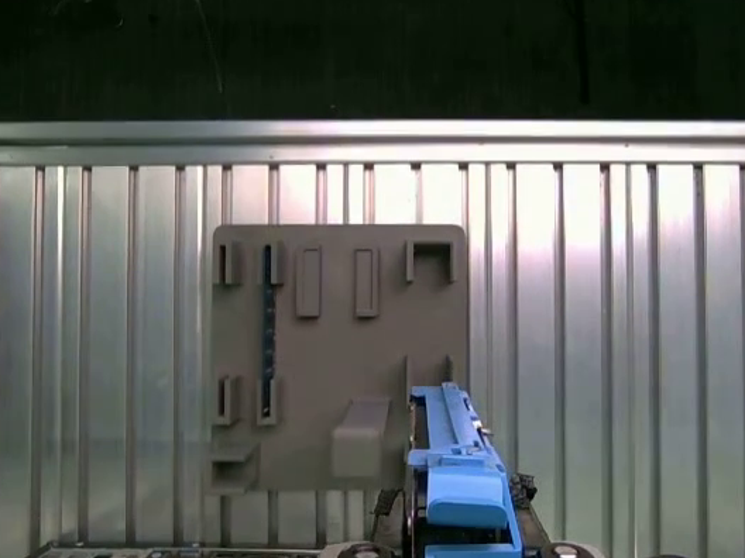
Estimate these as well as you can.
Q: Is the gripper opening of 0.37 metres too narrow to fit around the grey fixture plate at (343, 357)? Answer yes or no.
A: No
Q: Would a robot that picked up the grey fixture plate at (343, 357) and carried it to the disk need to move it farther from the camera or closer to the camera?
A: closer
